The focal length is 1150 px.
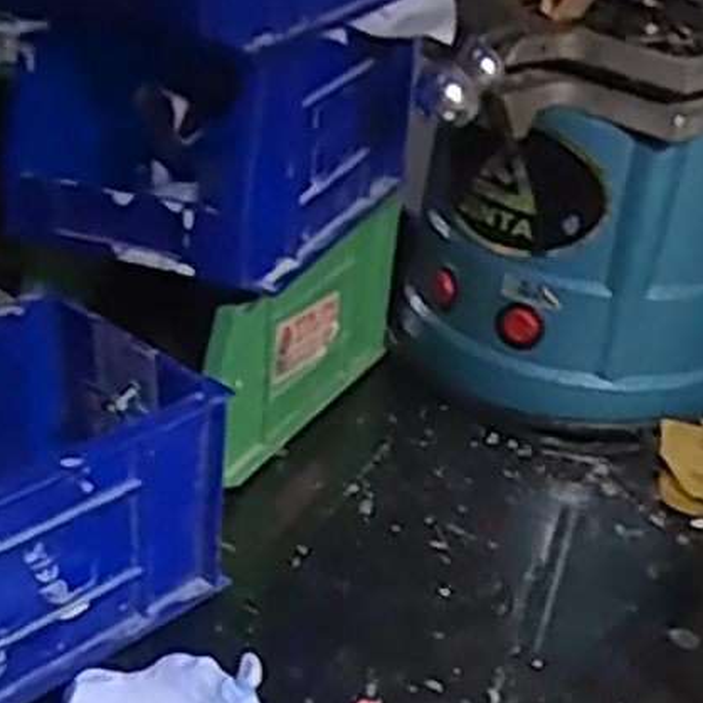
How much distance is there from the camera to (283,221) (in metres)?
0.44

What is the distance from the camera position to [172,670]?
1.184 ft

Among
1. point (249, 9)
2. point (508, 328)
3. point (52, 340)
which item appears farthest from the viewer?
point (508, 328)

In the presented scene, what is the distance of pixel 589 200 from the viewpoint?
1.608ft

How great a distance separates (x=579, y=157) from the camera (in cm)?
48.2

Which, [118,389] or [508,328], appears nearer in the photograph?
[118,389]

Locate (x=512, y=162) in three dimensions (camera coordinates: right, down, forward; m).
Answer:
(0.067, -0.078, 0.499)

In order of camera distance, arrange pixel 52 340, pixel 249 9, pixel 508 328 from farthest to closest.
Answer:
pixel 508 328 → pixel 52 340 → pixel 249 9

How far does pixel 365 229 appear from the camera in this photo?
53.2cm

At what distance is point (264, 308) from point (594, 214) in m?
0.14

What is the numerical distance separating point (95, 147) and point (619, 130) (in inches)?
8.06

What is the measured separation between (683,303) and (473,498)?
12.5 cm

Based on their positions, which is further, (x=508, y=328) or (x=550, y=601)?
(x=508, y=328)

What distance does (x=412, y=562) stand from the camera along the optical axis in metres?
0.44

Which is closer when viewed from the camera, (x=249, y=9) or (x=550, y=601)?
(x=249, y=9)

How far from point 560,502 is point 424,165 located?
0.560 feet

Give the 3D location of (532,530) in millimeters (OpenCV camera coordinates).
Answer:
(74, 74, 469)

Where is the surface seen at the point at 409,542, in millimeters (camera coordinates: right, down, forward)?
(23, 77, 454)

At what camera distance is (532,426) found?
52.6 centimetres

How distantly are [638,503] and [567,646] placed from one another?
10.5 cm

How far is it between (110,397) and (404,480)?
144 mm

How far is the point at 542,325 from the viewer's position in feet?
1.68

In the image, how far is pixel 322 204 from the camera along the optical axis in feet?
1.55
